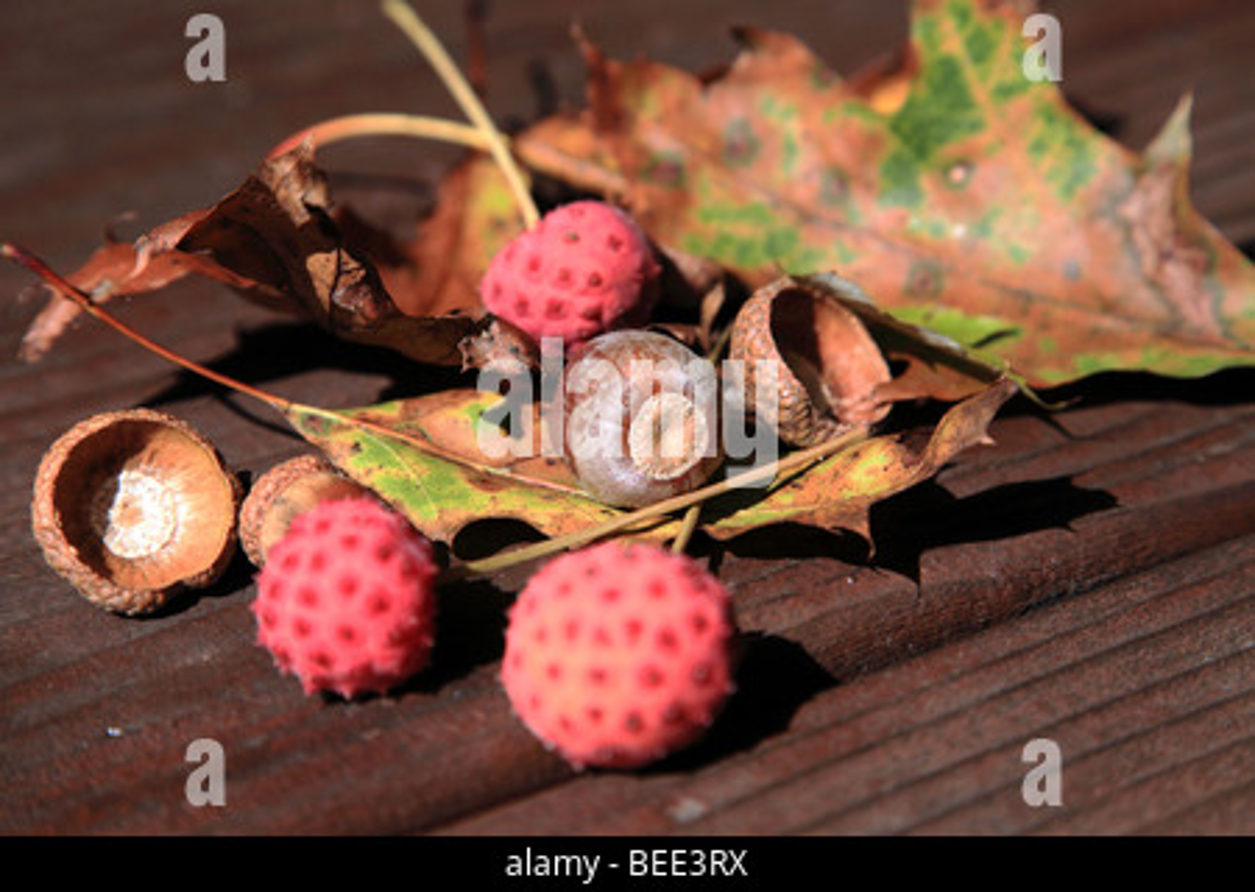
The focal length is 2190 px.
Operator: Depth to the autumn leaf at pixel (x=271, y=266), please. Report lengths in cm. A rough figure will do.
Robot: 20 cm
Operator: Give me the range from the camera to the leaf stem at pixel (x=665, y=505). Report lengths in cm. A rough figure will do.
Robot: 19 cm
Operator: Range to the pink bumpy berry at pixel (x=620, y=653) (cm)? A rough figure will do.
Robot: 17 cm
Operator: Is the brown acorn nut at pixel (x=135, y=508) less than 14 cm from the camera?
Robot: No
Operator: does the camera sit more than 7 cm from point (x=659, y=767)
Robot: Yes
